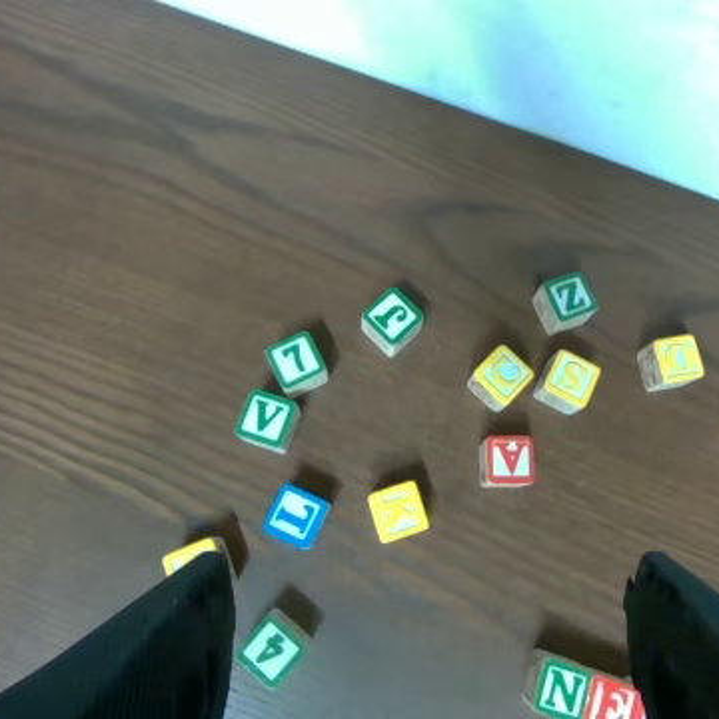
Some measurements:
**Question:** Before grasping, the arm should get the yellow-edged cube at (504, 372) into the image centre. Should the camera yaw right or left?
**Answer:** right

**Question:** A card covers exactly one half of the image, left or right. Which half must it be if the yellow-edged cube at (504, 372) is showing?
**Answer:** left

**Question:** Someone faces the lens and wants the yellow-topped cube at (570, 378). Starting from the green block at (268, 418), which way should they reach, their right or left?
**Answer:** left

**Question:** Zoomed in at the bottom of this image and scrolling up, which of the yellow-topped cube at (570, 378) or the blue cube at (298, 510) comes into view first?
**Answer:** the blue cube

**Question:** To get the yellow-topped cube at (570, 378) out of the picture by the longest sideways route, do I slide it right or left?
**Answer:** left

